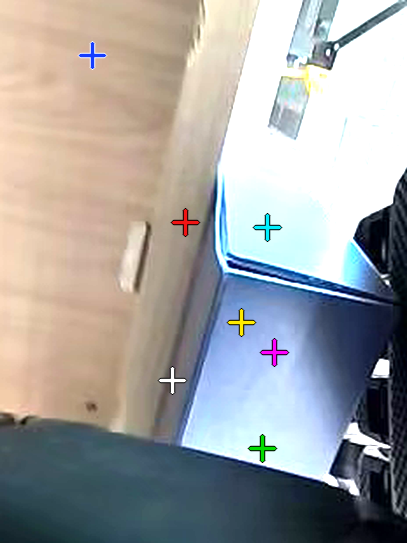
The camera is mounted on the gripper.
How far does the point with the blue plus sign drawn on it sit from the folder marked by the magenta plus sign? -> 293 mm
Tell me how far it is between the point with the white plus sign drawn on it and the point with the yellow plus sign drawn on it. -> 37 mm
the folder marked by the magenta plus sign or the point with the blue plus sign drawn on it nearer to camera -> The folder marked by the magenta plus sign
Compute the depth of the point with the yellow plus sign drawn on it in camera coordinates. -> 83 mm
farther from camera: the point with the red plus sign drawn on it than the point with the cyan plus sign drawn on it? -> Yes
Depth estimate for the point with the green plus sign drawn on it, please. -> 91 mm
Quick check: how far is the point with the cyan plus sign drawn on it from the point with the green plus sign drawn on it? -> 41 mm
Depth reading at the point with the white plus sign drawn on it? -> 114 mm
